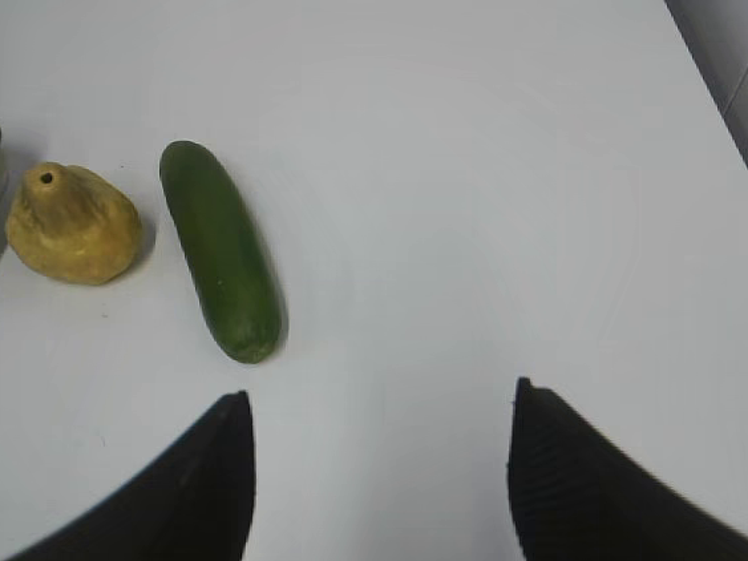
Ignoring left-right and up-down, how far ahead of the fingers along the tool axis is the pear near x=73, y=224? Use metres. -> 0.24 metres.
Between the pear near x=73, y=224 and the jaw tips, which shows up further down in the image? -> The jaw tips.
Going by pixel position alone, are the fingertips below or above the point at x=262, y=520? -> Above.
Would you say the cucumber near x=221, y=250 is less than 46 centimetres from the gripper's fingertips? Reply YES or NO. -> YES.
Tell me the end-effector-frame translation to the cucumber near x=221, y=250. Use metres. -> Left 0.09 metres, down 0.06 metres, forward 0.25 metres.
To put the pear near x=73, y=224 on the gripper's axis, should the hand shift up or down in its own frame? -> Down.
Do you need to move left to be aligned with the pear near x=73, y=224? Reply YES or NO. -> YES.
